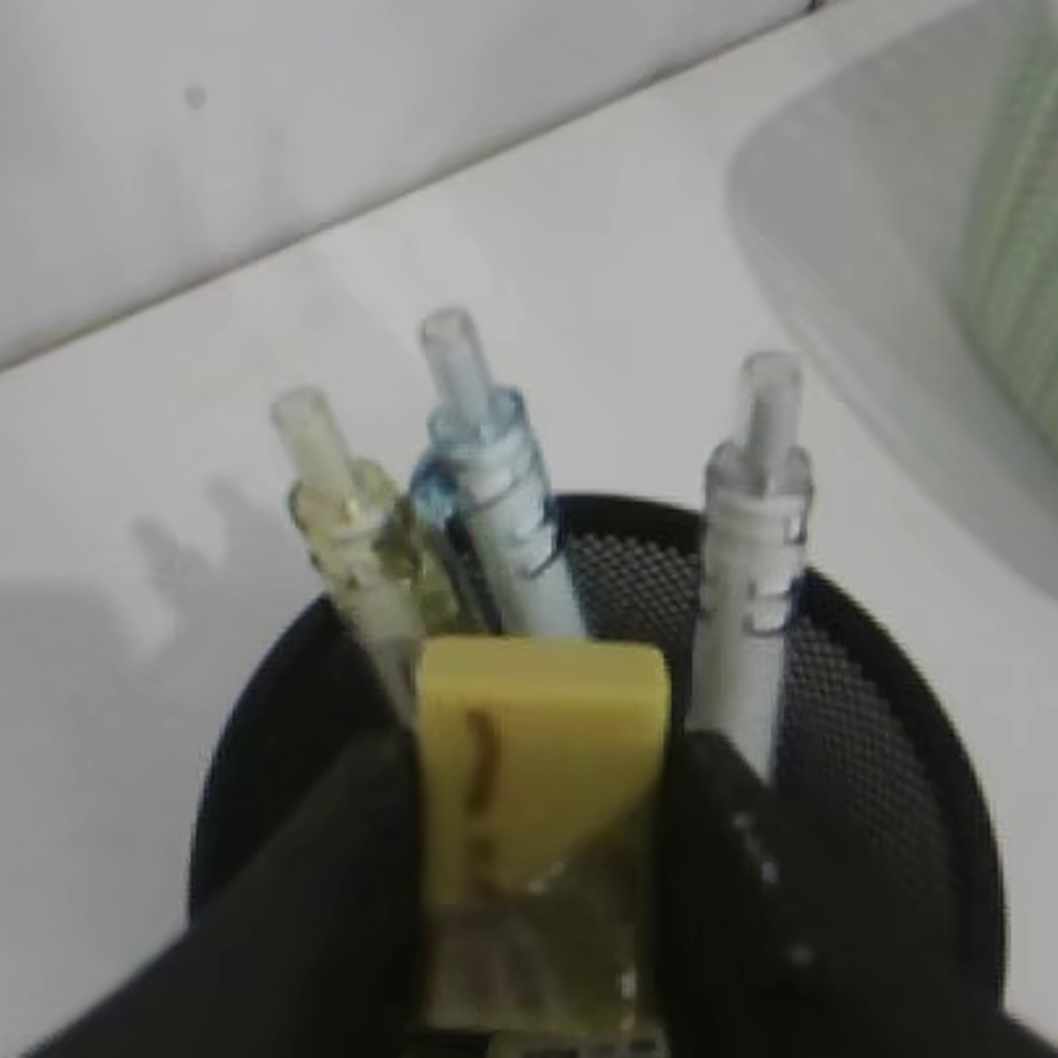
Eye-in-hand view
grip width for the small yellow eraser seen at (542, 735):
1.9 centimeters
